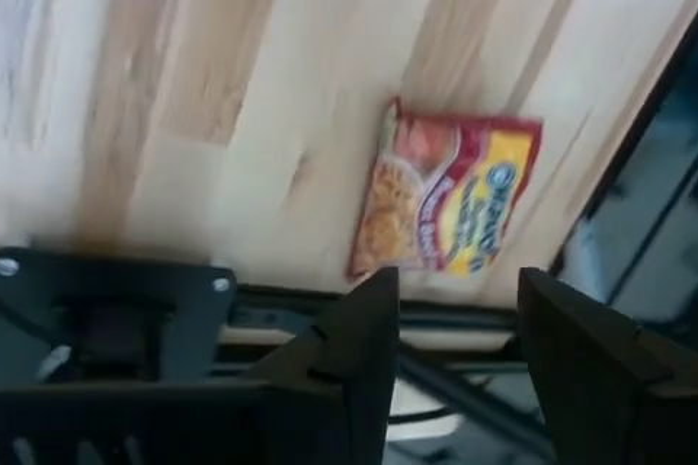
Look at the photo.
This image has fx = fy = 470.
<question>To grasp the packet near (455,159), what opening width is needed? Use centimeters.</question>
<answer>10.1 cm</answer>
